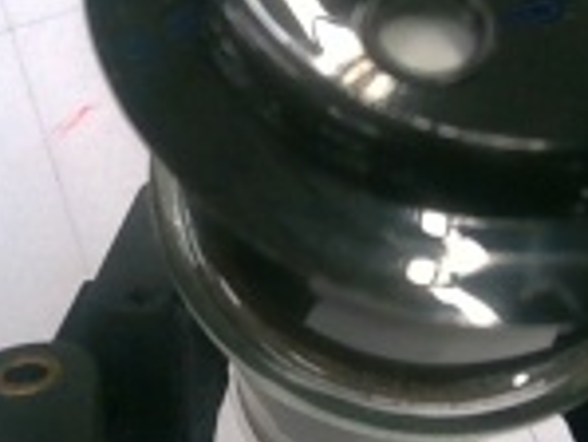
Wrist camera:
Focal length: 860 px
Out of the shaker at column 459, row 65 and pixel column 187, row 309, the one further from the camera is pixel column 187, row 309.
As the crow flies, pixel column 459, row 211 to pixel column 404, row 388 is 1 in.
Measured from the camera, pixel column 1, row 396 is 3 in away.
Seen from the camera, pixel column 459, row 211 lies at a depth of 2 in.
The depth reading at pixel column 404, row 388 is 3 in.
